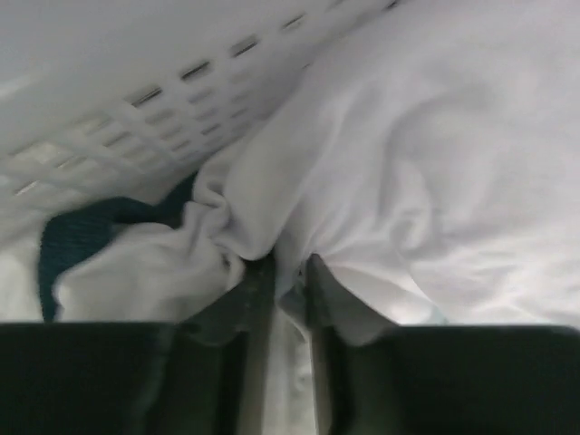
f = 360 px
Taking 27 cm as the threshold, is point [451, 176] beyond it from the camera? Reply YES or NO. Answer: NO
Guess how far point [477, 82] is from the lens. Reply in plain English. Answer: The distance between the lens and point [477, 82] is 14.3 cm.
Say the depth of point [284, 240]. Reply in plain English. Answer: As far as I can tell, point [284, 240] is 13.7 cm from the camera.
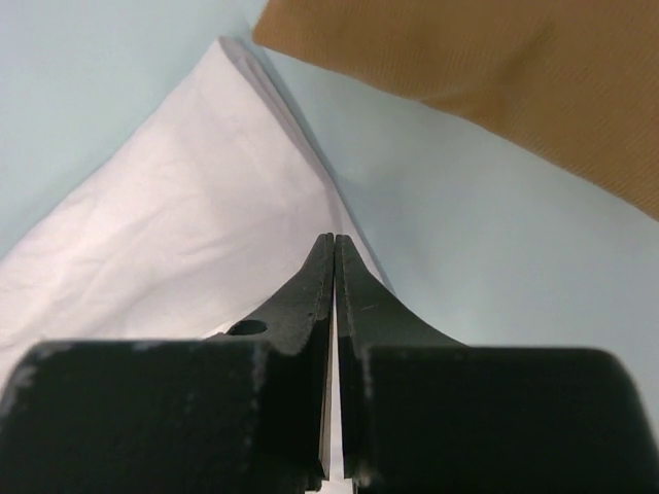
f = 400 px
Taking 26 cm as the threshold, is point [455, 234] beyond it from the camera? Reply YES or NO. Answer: NO
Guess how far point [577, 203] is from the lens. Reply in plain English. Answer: The distance between the lens and point [577, 203] is 15.1 cm.
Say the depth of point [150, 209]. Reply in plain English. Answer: As far as I can tell, point [150, 209] is 22.3 cm from the camera.
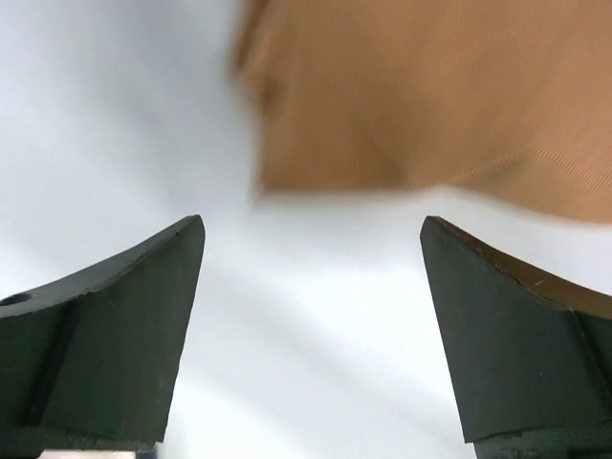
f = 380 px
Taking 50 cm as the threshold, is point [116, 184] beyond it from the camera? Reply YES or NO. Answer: NO
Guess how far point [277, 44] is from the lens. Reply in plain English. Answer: The distance between the lens and point [277, 44] is 16.1 cm.
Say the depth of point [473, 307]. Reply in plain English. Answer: As far as I can tell, point [473, 307] is 10.5 cm from the camera.
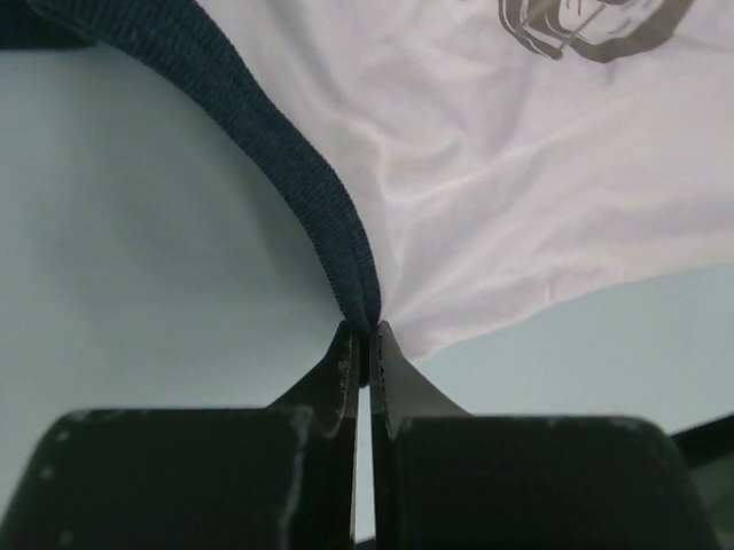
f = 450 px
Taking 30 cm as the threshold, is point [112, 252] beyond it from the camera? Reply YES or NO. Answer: NO
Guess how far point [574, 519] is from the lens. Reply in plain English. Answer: The distance between the lens and point [574, 519] is 3.0 cm.
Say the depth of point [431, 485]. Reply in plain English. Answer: As far as I can tell, point [431, 485] is 3.1 cm from the camera.
